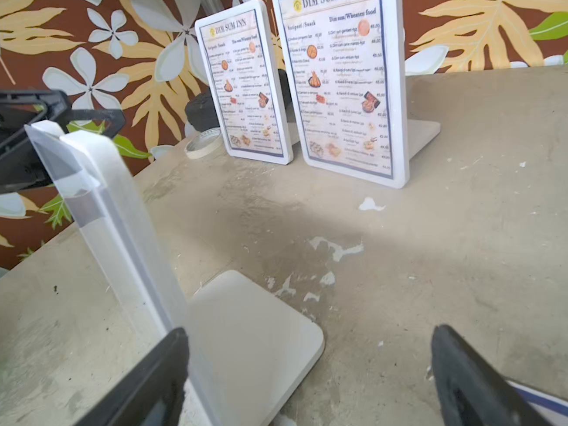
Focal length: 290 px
> lateral/vertical alignment correction for the menu at (331, 15)
(1) left: 2 cm; up: 9 cm (2) right: 2 cm; up: 9 cm (3) right: 2 cm; down: 9 cm (4) left: 2 cm; down: 9 cm
(2)
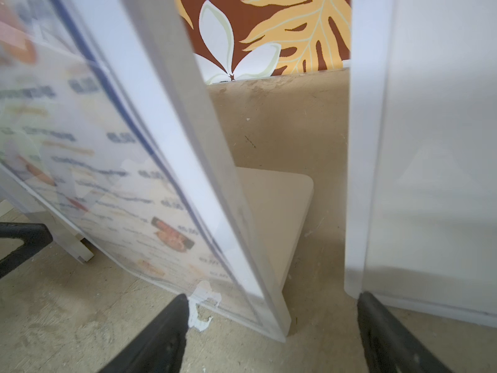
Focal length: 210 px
> lateral/vertical alignment correction for the menu at (52, 126)
(1) right: 7 cm; up: 7 cm (2) right: 7 cm; down: 7 cm (3) left: 7 cm; down: 7 cm (4) left: 7 cm; up: 7 cm
(4)
